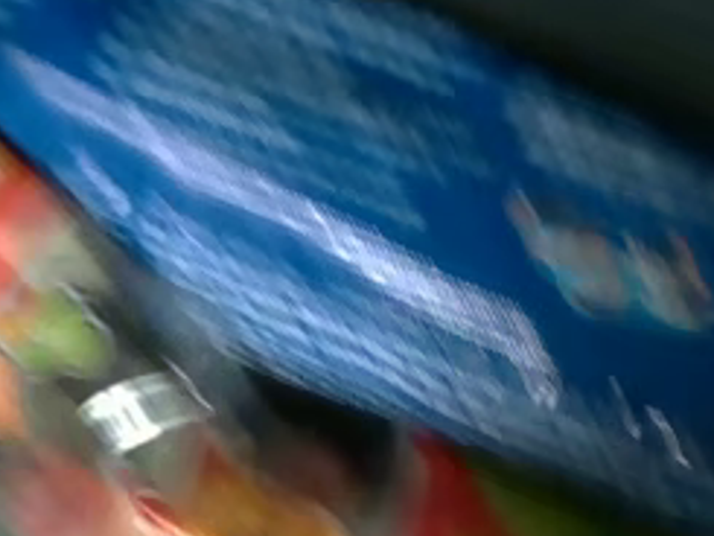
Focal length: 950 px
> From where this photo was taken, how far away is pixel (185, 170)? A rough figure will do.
12 cm.
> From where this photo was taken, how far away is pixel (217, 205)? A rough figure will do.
12 cm.
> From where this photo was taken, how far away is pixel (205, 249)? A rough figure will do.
12 cm.
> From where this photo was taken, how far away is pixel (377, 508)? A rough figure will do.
12 cm.
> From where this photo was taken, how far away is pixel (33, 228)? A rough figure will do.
12 cm.
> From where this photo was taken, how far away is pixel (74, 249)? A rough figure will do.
12 cm.
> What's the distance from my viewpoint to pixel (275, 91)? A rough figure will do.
12 cm.
